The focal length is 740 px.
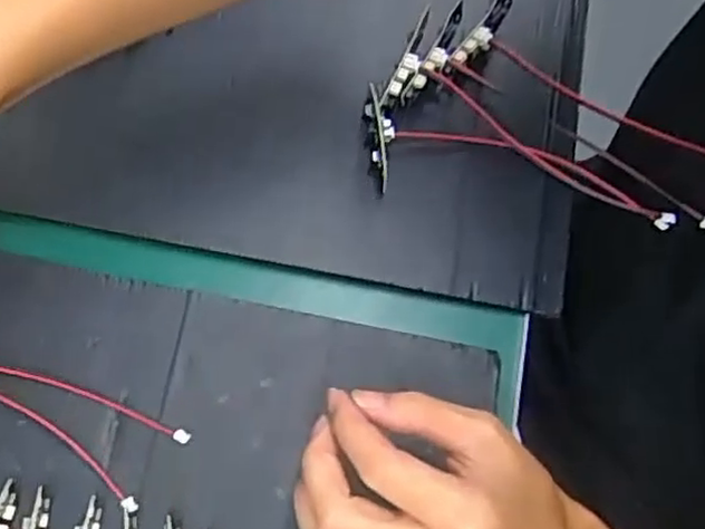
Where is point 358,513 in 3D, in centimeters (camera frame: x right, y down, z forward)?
(0.2, 9.6, 28.5)

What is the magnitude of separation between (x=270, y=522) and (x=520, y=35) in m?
0.31

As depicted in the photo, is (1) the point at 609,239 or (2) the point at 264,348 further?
(1) the point at 609,239

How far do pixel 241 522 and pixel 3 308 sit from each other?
0.17 meters

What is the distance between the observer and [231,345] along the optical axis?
385mm

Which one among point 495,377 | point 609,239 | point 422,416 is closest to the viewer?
point 422,416

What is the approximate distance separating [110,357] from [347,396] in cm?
13.9

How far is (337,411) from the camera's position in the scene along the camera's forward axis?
31.4 cm

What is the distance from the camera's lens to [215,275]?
1.305ft

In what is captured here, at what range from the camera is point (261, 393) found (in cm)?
37.8

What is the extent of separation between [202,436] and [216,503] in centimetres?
3.3

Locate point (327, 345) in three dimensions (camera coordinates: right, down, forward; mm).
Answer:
(-13, 43, 392)

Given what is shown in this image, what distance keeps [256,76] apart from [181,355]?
18.9 cm

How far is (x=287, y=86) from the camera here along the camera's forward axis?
1.554ft

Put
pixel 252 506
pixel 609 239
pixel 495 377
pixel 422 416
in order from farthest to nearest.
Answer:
pixel 609 239 > pixel 495 377 > pixel 252 506 > pixel 422 416

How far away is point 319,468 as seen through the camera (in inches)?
11.71

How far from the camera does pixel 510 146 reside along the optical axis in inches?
17.18

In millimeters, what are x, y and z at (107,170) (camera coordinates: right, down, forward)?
(-142, -55, 422)

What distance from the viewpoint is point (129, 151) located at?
0.43 meters

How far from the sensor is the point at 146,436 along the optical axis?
363 millimetres

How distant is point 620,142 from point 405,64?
4.91 inches

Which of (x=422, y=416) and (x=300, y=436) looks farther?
(x=300, y=436)
